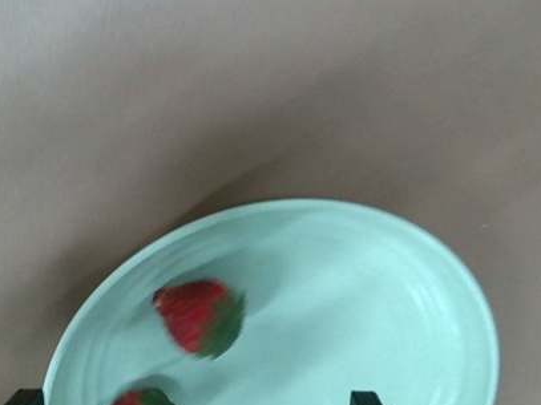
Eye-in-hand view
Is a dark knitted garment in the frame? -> No
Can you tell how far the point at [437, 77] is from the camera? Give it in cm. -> 21.4 centimetres
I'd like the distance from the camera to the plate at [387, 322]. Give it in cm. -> 23.5 centimetres
